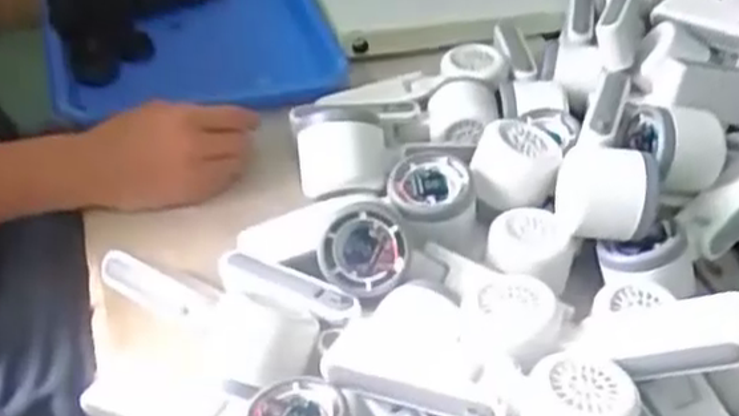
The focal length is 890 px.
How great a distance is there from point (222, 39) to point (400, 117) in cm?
35.0

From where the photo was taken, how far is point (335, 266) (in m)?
0.560

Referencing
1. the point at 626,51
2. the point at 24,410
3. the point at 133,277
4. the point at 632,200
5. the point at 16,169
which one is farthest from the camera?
the point at 24,410

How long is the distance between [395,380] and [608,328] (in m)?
0.127

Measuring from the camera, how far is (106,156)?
0.728m

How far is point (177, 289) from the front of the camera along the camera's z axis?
581 millimetres

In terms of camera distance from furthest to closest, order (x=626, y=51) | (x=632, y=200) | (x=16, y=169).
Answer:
(x=626, y=51), (x=16, y=169), (x=632, y=200)

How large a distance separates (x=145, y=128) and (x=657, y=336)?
0.437 metres

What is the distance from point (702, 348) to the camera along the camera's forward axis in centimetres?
44.2

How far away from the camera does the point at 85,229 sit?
74.7cm

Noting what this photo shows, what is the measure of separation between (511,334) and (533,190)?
0.161m

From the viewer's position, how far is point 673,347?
453mm

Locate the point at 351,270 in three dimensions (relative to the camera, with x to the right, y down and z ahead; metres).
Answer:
(-0.011, 0.040, 0.562)

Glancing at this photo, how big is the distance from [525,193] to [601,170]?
0.060m

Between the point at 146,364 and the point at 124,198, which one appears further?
the point at 124,198

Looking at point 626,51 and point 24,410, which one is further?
point 24,410

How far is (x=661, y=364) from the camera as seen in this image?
458 mm

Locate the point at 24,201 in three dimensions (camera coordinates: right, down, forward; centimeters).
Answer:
(-25.4, -0.3, 69.0)

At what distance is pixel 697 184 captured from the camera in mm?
626

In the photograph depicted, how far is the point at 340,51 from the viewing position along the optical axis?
934mm

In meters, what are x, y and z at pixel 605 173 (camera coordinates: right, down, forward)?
(0.158, -0.023, 0.588)

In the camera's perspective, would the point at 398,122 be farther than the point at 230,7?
No

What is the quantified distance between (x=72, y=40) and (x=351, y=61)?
0.290 meters
